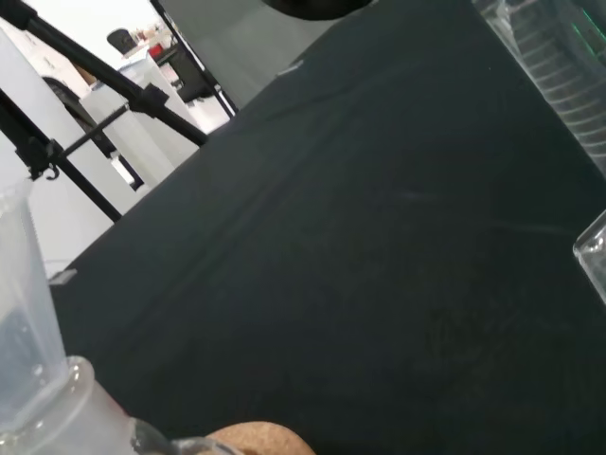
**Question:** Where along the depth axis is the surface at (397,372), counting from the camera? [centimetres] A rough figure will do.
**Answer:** Close to 21 cm.

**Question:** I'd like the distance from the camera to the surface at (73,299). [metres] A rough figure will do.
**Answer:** The surface at (73,299) sits about 0.48 m away.

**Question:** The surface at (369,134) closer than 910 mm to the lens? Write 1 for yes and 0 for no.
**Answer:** 1

